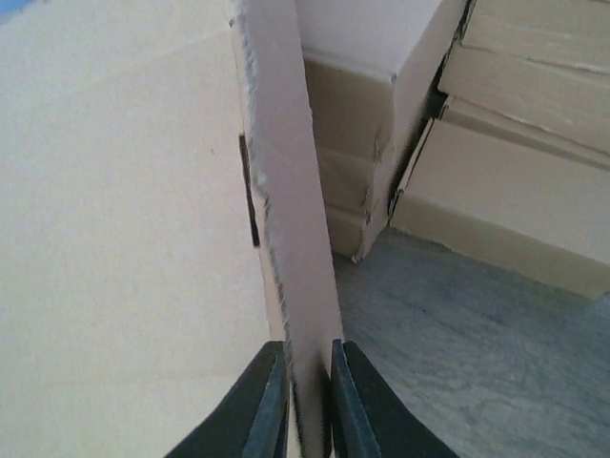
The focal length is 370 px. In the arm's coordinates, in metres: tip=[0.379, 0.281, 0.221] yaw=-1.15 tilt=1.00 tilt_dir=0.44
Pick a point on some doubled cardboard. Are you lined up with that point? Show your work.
Doubled cardboard: pixel (562, 100)
Spot straight below the gripper: (309, 363)
Gap right in the image ≈ 0.209 m
Gap up in the image ≈ 0.234 m
Image right, in the arm's axes = (cos(yaw), sin(yaw)) = (cos(-1.15), sin(-1.15)) = (0.408, -0.913)
Image up, in the arm's axes = (-sin(yaw), cos(yaw)) = (0.913, 0.408)
Move = gap right · image right + gap up · image up = 0.209 · (0.408, -0.913) + 0.234 · (0.913, 0.408) = (0.299, -0.095) m
Goal = tip + move = (0.379, 0.281) + (0.299, -0.095) = (0.678, 0.186) m
Distance to move = √(0.299² + (-0.095)²) = 0.314 m
Lined up (within 0.02 m)? 0.314 ≥ 0.02, so no
